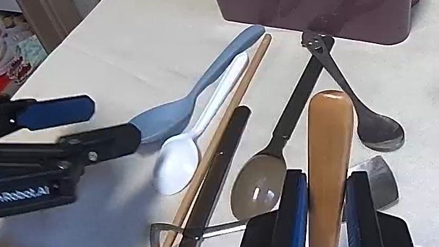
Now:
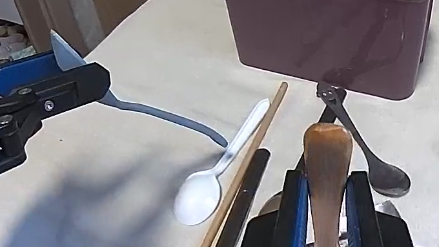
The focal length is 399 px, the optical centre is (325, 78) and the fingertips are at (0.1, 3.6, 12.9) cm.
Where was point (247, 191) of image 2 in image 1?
[224, 153]
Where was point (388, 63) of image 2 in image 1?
[379, 6]
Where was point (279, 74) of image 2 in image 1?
[262, 26]
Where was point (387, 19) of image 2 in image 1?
out of view
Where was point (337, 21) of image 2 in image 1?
out of view
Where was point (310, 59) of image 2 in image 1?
[294, 8]
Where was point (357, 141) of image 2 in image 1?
[346, 92]
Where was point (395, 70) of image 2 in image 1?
[386, 13]
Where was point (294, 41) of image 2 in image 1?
out of view
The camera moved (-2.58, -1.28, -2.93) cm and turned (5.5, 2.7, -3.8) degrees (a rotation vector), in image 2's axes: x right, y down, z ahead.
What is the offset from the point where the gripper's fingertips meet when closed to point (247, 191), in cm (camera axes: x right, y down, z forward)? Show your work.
Match in image 1: (224, 153)
Lens distortion: small
Corrected for the turn = (224, 153) rotated by (-5.5, -2.7, 3.8) degrees = (195, 187)
Parallax in x = 195 - 247 = -52 px
Pixels from centre = 195 - 325 = -130 px
Depth = (focal length * move right - pixels from centre * move ahead) / parallax = (399 * (-2.58) - (-130) * (-2.93)) / (-52) = (-1029.42 - 380.9) / (-52) = -1410.32 / (-52) = 27.1 cm
Right of the camera: about -5.5 cm
Down from the camera: about 8.0 cm
Offset = (right, down, depth) - fingertips = (-5.5, 8.0, 27.1) - (0.1, 3.6, 12.9) = (-5.6, 4.4, 14.2) cm
Between the fingers? no
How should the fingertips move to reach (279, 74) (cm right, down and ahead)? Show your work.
Match in image 1: (262, 26)
Lens distortion: small
Corrected for the turn = (262, 26) rotated by (-5.5, -2.7, 3.8) degrees = (246, 60)
Parallax in x = 246 - 279 = -33 px
Pixels from centre = 246 - 325 = -79 px
Depth = (focal length * move right - pixels from centre * move ahead) / parallax = (399 * (-2.58) - (-79) * (-2.93)) / (-33) = (-1029.42 - 231.47) / (-33) = -1260.89 / (-33) = 38.2 cm
Right of the camera = (x - centre x) * depth / focal length = (279 - 325) * 38.2 / 399 = -4.4 cm
Down from the camera = (y - centre y) * depth / focal length = (74 - 78) * 38.2 / 399 = -0.4 cm
Offset = (right, down, depth) - fingertips = (-4.4, -0.4, 38.2) - (0.1, 3.6, 12.9) = (-4.5, -4.0, 25.3) cm
Between the fingers? no
